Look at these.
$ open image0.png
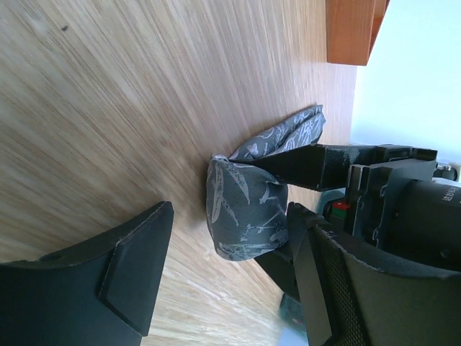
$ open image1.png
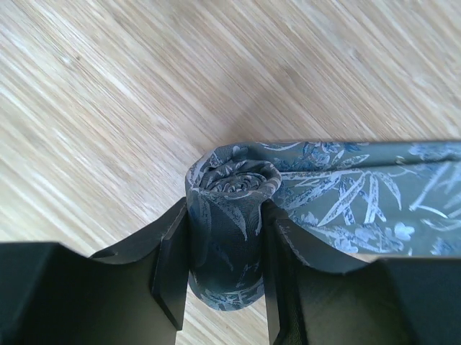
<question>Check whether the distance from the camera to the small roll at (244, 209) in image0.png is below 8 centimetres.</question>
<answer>No</answer>
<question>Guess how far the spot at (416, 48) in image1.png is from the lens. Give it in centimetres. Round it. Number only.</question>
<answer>16</answer>
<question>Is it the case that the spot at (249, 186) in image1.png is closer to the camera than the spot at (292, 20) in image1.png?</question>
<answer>Yes</answer>
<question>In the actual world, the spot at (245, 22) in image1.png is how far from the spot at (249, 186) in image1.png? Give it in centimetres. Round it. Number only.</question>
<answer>9</answer>
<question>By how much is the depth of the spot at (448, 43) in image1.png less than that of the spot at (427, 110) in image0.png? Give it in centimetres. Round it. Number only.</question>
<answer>49</answer>
